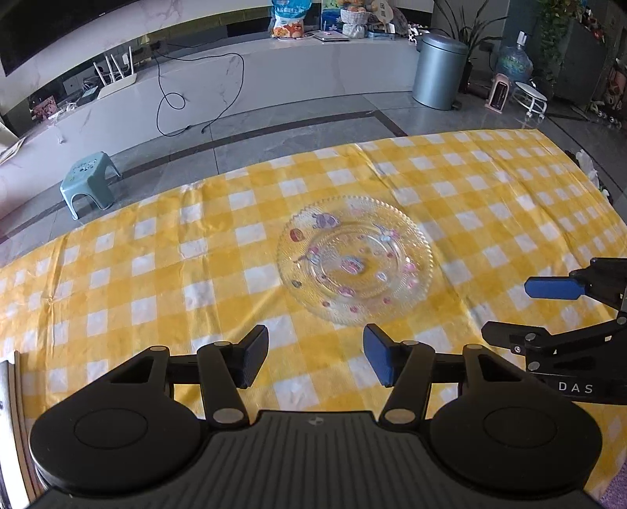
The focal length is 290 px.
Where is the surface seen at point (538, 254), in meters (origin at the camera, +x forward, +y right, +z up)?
(0.291, 0.283, 0.009)

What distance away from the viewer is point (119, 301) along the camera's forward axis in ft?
0.837

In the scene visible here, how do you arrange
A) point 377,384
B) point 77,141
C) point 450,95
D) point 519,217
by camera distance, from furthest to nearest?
point 450,95
point 77,141
point 519,217
point 377,384

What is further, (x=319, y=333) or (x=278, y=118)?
(x=278, y=118)

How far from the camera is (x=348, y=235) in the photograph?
11.76 inches

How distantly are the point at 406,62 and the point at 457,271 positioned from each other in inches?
59.24

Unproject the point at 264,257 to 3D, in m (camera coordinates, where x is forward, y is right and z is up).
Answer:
(0.286, -0.050, 0.004)

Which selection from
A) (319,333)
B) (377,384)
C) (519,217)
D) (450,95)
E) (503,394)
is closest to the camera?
(503,394)

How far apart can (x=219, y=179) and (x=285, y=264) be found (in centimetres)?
17.0

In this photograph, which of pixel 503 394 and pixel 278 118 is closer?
pixel 503 394

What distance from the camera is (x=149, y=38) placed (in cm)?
92.1

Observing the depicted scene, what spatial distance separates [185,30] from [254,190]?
1336 millimetres

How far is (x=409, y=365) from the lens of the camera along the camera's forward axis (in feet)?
0.277

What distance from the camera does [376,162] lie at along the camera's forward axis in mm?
374

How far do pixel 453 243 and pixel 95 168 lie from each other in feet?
3.720

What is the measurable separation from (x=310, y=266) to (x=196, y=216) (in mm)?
152

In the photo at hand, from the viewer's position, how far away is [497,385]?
0.064 metres

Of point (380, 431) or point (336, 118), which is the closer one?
point (380, 431)

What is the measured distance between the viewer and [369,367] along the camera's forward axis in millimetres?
226

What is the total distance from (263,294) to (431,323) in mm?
156

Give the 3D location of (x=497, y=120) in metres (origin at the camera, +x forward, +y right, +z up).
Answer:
(1.336, 1.080, 0.838)

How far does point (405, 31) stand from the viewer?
120.8 cm

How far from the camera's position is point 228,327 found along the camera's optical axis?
245 mm
